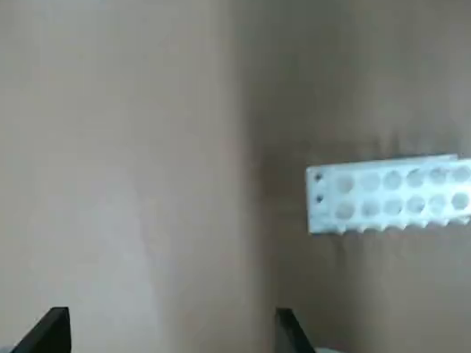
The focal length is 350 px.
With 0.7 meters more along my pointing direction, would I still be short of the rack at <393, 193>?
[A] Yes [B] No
[B] No
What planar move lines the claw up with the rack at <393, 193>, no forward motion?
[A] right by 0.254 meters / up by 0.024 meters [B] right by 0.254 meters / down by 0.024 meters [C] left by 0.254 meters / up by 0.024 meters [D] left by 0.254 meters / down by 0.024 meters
[A] right by 0.254 meters / up by 0.024 meters
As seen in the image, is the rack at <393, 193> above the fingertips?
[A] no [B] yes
[B] yes
